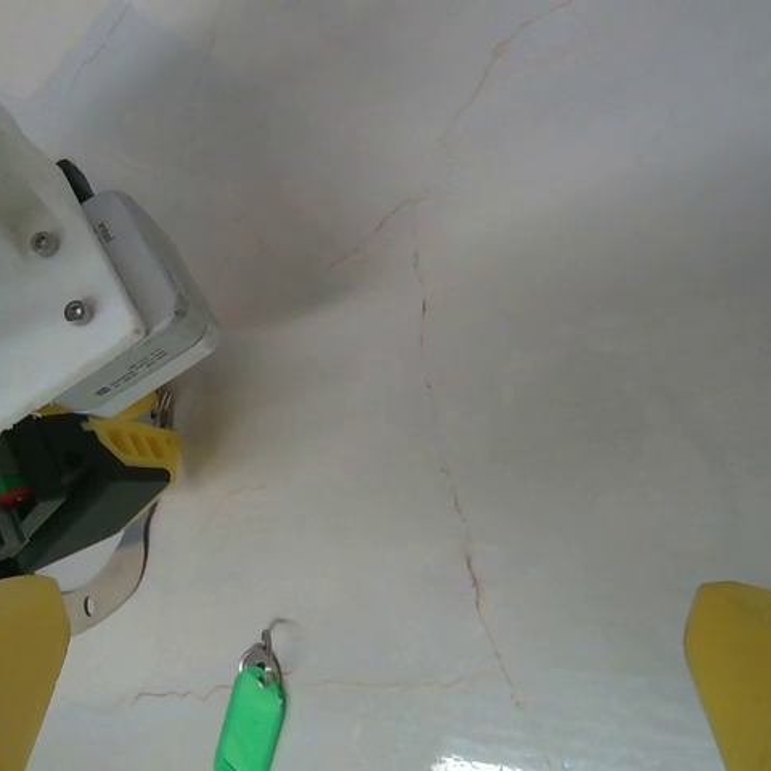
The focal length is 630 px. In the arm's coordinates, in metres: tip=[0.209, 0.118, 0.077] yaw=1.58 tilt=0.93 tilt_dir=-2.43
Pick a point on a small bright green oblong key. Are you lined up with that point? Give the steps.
Small bright green oblong key: pixel (252, 722)
Spot straight below the gripper: (569, 575)
Error right in the image ~ -0.108 m
Error up in the image ~ -0.054 m
Image right, in the arm's axes = (cos(yaw), sin(yaw)) = (cos(1.58), sin(1.58)) = (-0.009, 1.000)
Image up, in the arm's axes = (-sin(yaw), cos(yaw)) = (-1.000, -0.009)
Move = error right * image right + error up * image up = -0.108 * (-0.009, 1.000) + (-0.054) * (-1.000, -0.009) = (0.055, -0.108) m
New position = tip + move = (0.209, 0.118) + (0.055, -0.108) = (0.264, 0.010) m
Length of the move = sqrt(0.055**2 + (-0.108)**2) = 0.121 m
Lined up (within 0.02 m)? 0.121 >= 0.02, so no
